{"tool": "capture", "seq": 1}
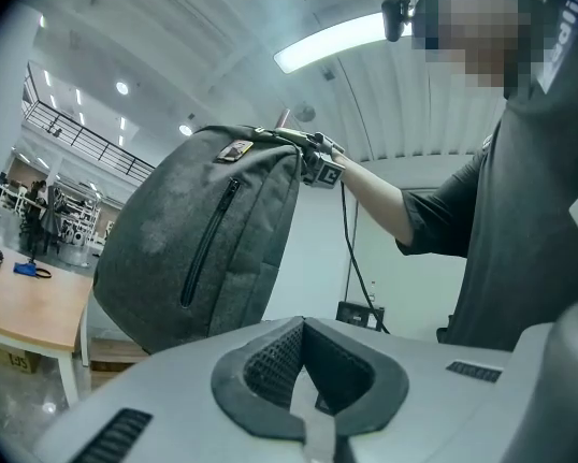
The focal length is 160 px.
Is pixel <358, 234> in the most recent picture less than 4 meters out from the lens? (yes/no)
yes
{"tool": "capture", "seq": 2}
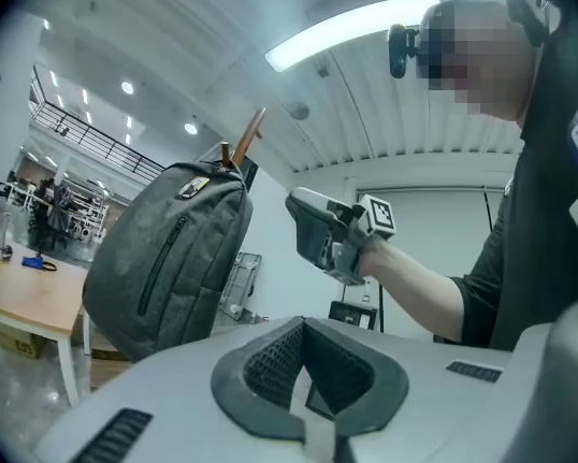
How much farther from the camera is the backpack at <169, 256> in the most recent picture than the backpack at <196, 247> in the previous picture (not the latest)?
0.04 meters
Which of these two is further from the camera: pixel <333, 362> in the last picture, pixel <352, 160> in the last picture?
pixel <352, 160> in the last picture
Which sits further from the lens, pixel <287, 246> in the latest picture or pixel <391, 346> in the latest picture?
pixel <287, 246> in the latest picture
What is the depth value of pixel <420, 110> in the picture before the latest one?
1.15 meters
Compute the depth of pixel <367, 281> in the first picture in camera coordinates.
1.80 meters
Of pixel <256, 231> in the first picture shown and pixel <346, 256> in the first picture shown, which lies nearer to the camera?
pixel <256, 231> in the first picture shown
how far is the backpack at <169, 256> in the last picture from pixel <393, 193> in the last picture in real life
2.44 meters
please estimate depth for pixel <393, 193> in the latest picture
1.96 meters
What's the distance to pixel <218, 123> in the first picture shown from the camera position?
1.97 meters
